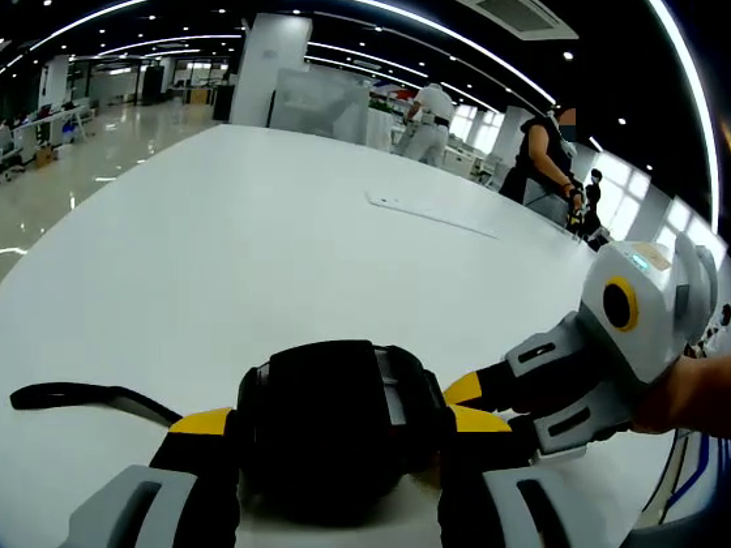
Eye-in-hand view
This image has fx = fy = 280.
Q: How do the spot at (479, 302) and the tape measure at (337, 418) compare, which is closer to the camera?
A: The tape measure at (337, 418).
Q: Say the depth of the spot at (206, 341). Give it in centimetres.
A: About 16.0cm.
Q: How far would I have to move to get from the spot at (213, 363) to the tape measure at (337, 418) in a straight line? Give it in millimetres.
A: About 115mm.
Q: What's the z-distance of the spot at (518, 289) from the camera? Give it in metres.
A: About 0.380m.
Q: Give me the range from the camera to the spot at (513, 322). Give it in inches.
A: About 11.7in.
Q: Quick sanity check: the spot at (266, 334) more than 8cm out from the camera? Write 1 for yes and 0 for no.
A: 1
